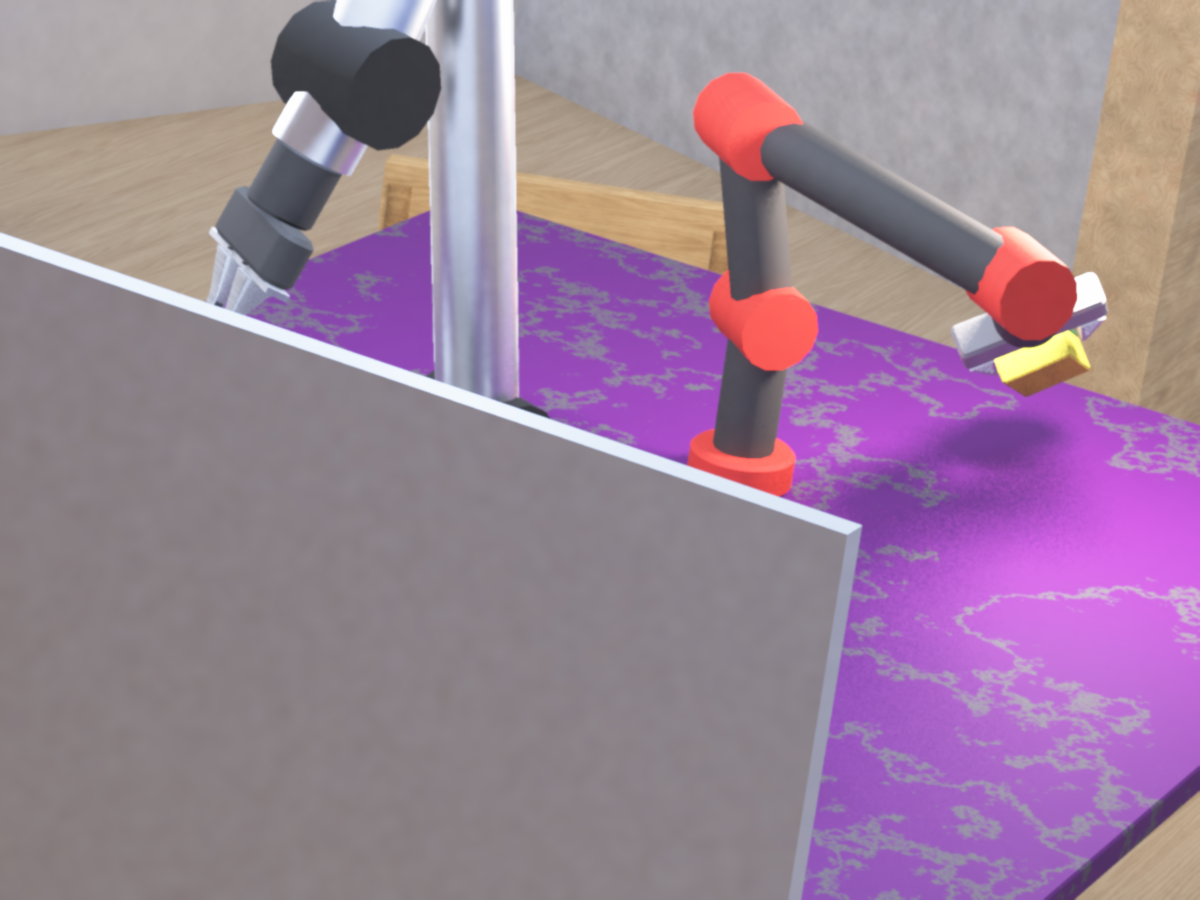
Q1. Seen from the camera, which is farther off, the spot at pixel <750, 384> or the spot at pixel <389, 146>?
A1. the spot at pixel <750, 384>

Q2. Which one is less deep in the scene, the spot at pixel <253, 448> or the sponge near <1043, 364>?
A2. the spot at pixel <253, 448>

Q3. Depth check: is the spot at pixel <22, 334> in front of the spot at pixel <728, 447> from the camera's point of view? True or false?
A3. true

